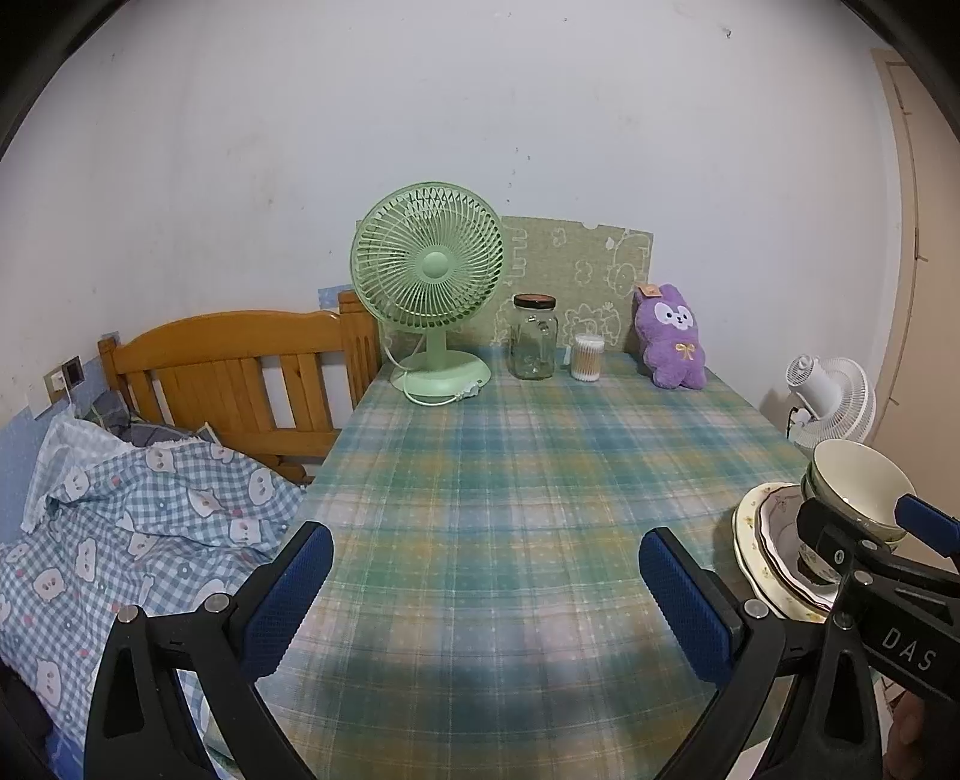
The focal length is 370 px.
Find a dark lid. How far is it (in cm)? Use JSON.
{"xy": [535, 301], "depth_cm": 57.7}
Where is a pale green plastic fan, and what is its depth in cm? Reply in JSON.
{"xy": [429, 288], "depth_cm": 45.7}
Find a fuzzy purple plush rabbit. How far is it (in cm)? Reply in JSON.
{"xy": [672, 342], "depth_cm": 61.1}
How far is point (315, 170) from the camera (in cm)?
55.1
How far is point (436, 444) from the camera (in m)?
0.459
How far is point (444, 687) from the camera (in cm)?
19.8
